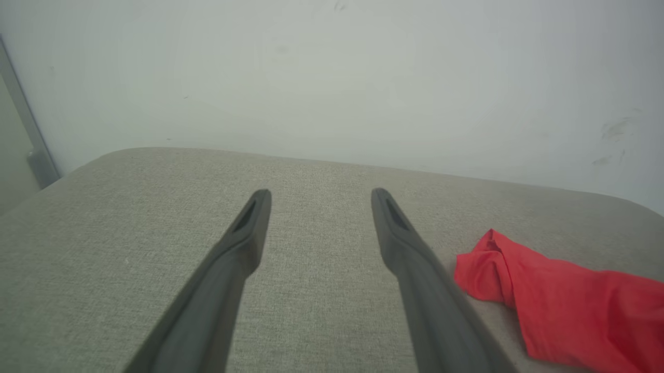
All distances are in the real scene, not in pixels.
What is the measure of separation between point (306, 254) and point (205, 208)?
13.9 cm

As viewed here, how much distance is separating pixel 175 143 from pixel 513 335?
2.319 feet

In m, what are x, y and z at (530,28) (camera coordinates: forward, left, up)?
(0.490, -0.410, 0.307)

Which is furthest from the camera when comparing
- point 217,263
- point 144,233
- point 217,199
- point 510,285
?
point 217,199

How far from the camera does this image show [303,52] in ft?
1.685

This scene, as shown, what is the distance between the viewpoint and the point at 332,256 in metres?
0.260

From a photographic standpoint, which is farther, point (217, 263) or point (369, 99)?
point (369, 99)

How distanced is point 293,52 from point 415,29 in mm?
247

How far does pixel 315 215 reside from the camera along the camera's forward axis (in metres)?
0.312

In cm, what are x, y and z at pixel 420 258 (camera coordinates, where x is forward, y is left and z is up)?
(7.1, -2.6, -2.3)

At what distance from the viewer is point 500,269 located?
0.747ft

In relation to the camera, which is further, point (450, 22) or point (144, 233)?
point (450, 22)

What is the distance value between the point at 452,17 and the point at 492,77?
15.8cm

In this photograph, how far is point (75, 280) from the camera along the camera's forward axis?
0.685ft

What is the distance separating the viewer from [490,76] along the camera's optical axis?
1.765ft

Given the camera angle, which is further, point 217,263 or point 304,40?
point 304,40

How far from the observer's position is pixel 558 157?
2.078ft

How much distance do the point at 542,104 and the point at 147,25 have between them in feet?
2.859

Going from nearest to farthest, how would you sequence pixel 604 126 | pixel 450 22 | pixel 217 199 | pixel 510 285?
pixel 510 285
pixel 217 199
pixel 450 22
pixel 604 126

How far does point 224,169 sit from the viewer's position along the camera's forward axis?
392 millimetres

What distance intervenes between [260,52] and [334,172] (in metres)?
0.305

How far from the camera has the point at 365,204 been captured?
0.343m

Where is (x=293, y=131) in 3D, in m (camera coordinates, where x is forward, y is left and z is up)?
(0.597, 0.084, 0.112)
